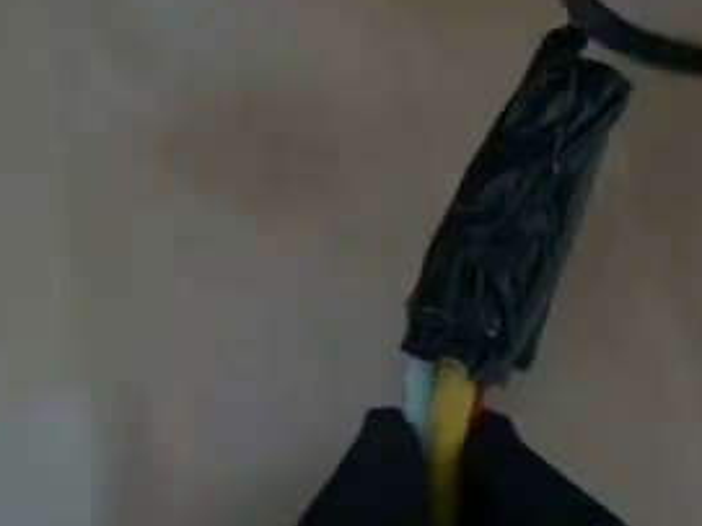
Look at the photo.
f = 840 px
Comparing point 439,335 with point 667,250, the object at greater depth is point 667,250.
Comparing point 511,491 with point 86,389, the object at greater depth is point 86,389.
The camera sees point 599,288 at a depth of one hundred twenty-nine millimetres.
